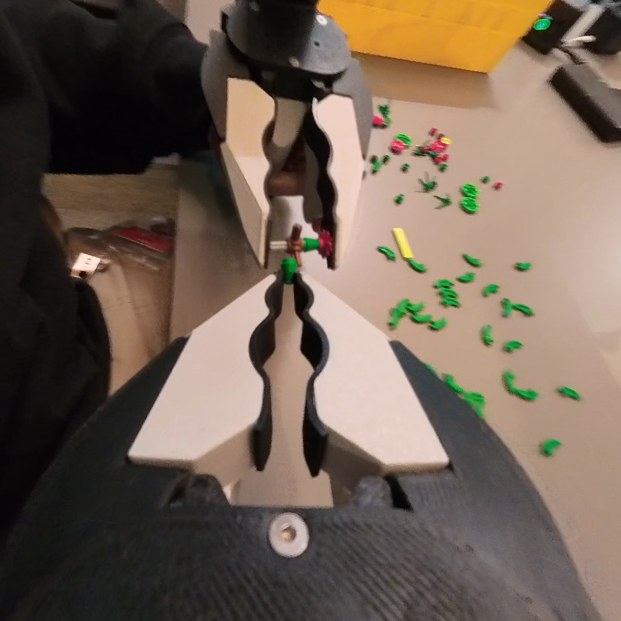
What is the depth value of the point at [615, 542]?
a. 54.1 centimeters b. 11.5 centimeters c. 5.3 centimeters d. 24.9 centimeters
d.
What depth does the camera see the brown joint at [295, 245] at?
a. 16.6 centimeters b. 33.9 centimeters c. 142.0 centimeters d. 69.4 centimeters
a.
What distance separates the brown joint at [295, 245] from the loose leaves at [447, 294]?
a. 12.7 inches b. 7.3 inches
b.
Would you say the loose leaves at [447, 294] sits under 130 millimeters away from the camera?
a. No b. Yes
a.
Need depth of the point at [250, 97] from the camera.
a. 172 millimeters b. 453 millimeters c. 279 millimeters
a.
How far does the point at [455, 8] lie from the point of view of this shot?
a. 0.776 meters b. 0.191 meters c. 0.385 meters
c.
